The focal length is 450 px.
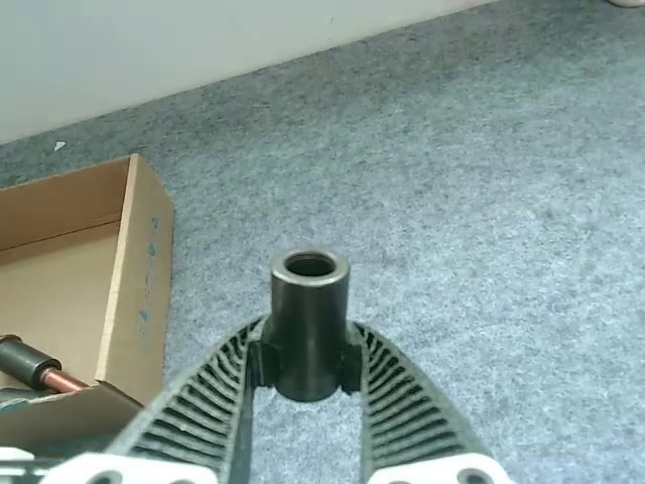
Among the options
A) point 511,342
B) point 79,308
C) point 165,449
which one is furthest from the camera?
point 79,308

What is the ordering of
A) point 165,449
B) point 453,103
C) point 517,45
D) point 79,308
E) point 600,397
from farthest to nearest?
point 517,45 → point 453,103 → point 79,308 → point 600,397 → point 165,449

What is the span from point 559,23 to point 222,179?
309 mm

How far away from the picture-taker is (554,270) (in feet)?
0.79

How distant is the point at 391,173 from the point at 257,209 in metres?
0.09

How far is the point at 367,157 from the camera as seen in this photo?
32.2cm

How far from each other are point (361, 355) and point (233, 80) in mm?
371

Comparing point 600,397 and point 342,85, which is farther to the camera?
point 342,85

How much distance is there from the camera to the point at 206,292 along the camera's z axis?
27.3 cm

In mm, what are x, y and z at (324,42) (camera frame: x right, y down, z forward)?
(-9, -183, 417)

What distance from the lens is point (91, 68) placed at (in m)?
0.39

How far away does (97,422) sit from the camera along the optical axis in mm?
220

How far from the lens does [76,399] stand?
19.6 centimetres

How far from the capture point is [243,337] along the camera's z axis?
0.11 meters

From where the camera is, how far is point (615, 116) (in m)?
0.30

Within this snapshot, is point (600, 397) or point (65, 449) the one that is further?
point (65, 449)

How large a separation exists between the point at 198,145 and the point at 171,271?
124 millimetres

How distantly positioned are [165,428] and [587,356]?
7.79 inches

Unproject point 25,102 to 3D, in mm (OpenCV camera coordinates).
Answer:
(-272, -123, 400)

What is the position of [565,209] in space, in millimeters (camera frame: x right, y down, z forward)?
(134, -19, 264)

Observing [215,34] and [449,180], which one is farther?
[215,34]

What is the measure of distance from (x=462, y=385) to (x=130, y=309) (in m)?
0.17

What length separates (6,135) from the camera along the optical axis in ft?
1.38
